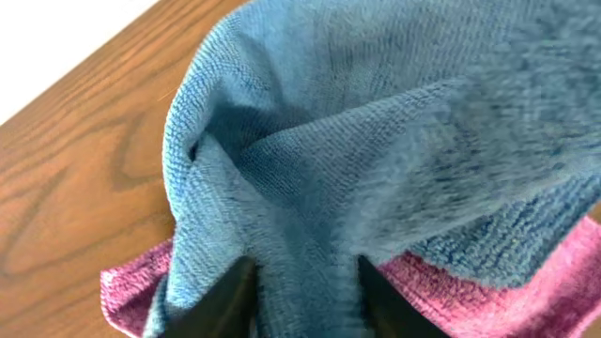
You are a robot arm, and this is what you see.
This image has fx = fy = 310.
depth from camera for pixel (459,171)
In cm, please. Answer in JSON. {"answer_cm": 8.8}
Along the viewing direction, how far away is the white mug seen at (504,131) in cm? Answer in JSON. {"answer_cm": null}
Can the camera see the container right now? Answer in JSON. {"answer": false}
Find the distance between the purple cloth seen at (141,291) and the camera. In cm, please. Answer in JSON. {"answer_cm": 15.9}
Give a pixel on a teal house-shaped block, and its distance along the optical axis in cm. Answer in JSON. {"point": null, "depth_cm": null}
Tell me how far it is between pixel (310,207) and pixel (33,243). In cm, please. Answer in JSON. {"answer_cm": 23.9}
